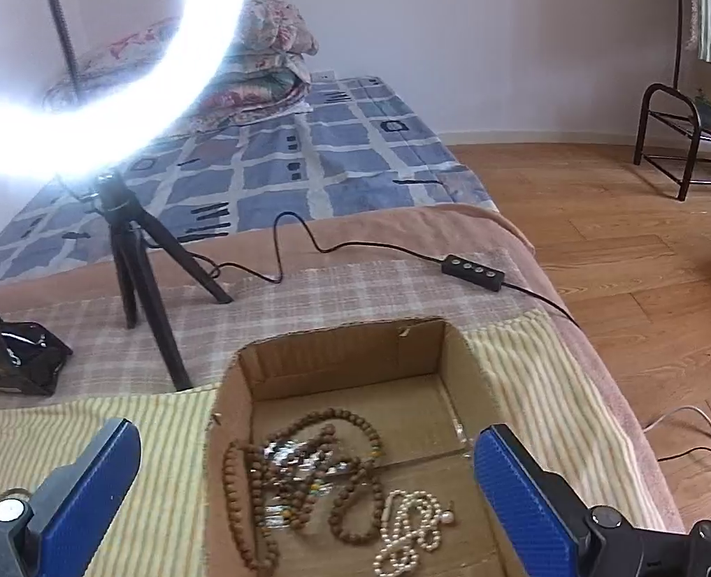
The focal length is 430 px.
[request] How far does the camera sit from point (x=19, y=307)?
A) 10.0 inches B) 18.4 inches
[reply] B) 18.4 inches
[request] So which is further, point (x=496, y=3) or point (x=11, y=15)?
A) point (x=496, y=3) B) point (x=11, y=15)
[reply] A) point (x=496, y=3)
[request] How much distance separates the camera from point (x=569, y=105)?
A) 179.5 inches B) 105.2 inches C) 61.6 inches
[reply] C) 61.6 inches
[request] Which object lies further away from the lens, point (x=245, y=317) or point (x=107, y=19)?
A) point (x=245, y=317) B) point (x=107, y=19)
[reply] B) point (x=107, y=19)
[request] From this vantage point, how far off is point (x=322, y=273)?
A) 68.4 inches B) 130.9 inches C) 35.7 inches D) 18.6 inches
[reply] D) 18.6 inches
